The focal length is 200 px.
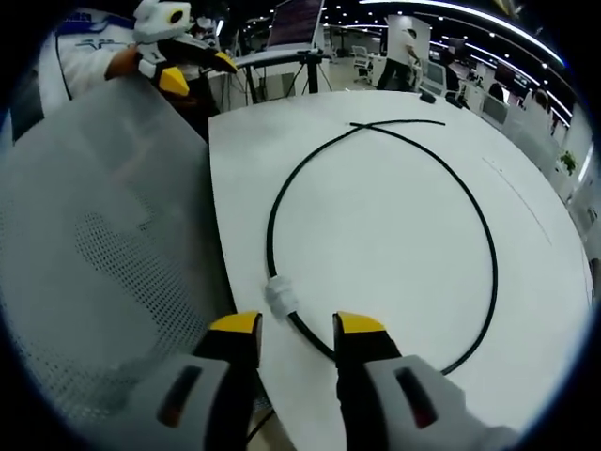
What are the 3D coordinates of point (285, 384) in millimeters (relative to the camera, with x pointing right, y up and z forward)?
(-11, -119, 115)

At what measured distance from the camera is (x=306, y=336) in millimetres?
135

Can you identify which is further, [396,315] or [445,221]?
[445,221]

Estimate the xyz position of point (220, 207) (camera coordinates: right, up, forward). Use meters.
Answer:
(-0.100, 0.025, 0.232)

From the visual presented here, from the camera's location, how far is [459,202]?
216 mm

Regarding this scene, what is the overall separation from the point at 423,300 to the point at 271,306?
0.450 ft

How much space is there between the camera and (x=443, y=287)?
0.151 metres

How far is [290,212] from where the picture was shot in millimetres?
218

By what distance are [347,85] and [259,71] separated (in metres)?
2.642

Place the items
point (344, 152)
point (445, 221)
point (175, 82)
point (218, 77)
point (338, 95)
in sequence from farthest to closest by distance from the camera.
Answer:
point (218, 77), point (338, 95), point (344, 152), point (445, 221), point (175, 82)

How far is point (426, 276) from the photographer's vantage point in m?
0.160

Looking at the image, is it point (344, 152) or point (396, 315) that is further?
point (344, 152)

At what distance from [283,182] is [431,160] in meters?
0.263

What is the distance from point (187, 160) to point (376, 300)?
1.089ft

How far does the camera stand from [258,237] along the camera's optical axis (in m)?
0.200

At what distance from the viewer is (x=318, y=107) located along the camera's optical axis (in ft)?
1.405

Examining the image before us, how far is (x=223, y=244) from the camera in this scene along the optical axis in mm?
197
